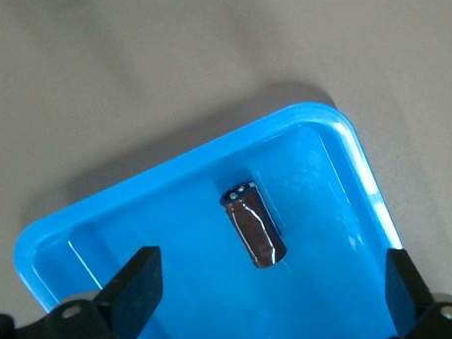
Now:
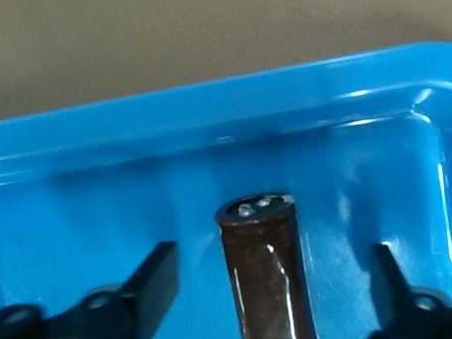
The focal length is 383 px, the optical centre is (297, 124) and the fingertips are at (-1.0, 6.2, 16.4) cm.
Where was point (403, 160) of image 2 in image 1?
[303, 147]
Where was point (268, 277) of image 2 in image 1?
[251, 222]
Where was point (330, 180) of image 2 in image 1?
[271, 167]
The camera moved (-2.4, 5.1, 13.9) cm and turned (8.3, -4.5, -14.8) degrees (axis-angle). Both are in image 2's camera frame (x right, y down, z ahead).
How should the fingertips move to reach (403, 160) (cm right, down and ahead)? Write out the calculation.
Same point in image 1: (303, 147)
Lens distortion: small
Corrected for the turn = (303, 147) rotated by (-8.3, 4.5, 14.8) degrees = (320, 208)
Disparity in x = 320 − 403 = -83 px
Pixels from centre = 320 − 297 = 23 px
Depth = (focal length × move right − pixels from centre × move ahead) ÷ disparity = (383 × (-2.4) − 23 × 13.9) ÷ (-83) = (-919.2 − 319.7) ÷ (-83) = -1238.9 ÷ (-83) = 14.9 cm
Right of the camera = (x − centre x) × depth ÷ focal length = (403 − 297) × 14.9 ÷ 383 = 4.1 cm
Down from the camera = (y − centre y) × depth ÷ focal length = (160 − 124) × 14.9 ÷ 383 = 1.4 cm
From the fingertips = (right, down, depth) − fingertips = (4.1, 1.4, 14.9) − (-1.0, 6.2, 16.4) = (5.1, -4.8, -1.5) cm
Would the fingertips close on that exact spot? no
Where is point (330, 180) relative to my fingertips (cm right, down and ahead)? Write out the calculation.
Same point in image 1: (271, 167)
Lens distortion: small
Corrected for the turn = (271, 167) rotated by (-8.3, 4.5, 14.8) degrees = (283, 219)
Disparity in x = 283 − 330 = -47 px
Pixels from centre = 283 − 297 = -14 px
Depth = (focal length × move right − pixels from centre × move ahead) ÷ disparity = (383 × (-2.4) − (-14) × 13.9) ÷ (-47) = (-919.2 − (-194.6)) ÷ (-47) = -724.6 ÷ (-47) = 15.4 cm
Right of the camera = (x − centre x) × depth ÷ focal length = (330 − 297) × 15.4 ÷ 383 = 1.3 cm
Down from the camera = (y − centre y) × depth ÷ focal length = (180 − 124) × 15.4 ÷ 383 = 2.3 cm
From the fingertips = (right, down, depth) − fingertips = (1.3, 2.3, 15.4) − (-1.0, 6.2, 16.4) = (2.3, -3.9, -1.0) cm
Would the fingertips close on that exact spot? no
